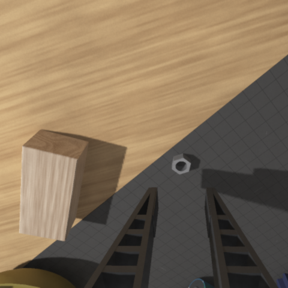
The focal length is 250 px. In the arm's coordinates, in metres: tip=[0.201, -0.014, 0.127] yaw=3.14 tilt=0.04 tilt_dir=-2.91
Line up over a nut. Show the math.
Nut: pixel (183, 168)
Going straight down, the gripper lands at: (179, 170)
Error right in the picture ≈ 0.003 m
Error up in the picture ≈ 0.004 m
Picture right, in the arm's axes = (cos(yaw), sin(yaw)) = (cos(3.14), sin(3.14)) = (-1.000, 0.002)
Picture up, in the arm's axes = (-sin(yaw), cos(yaw)) = (-0.002, -1.000)
Move = error right · picture right + error up · picture up = 0.003 · (-1.000, 0.002) + 0.004 · (-0.002, -1.000) = (-0.003, -0.004) m
Target = tip + move = (0.201, -0.014) + (-0.003, -0.004) = (0.198, -0.018) m
Length of the move = √((-0.003)² + (-0.004)²) = 0.005 m
Lined up before moving (within 0.02 m)? 0.005 < 0.02, so yes
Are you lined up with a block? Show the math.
Block: pixel (51, 184)
Going straight down, the gripper lands at: (179, 170)
Error right in the picture ≈ -0.087 m
Error up in the picture ≈ 0.006 m, after correcting for the viewing angle (in raw pixels, the point is below the landing spot)
Picture right, in the arm's axes = (cos(yaw), sin(yaw)) = (cos(3.14), sin(3.14)) = (-1.000, 0.002)
Picture up, in the arm's axes = (-sin(yaw), cos(yaw)) = (-0.002, -1.000)
Move = error right · picture right + error up · picture up = -0.087 · (-1.000, 0.002) + 0.006 · (-0.002, -1.000) = (0.087, -0.006) m
Target = tip + move = (0.201, -0.014) + (0.087, -0.006) = (0.288, -0.020) m
Length of the move = √(0.087² + (-0.006)²) = 0.087 m
Lined up (within 0.02 m)? 0.087 ≥ 0.02, so no
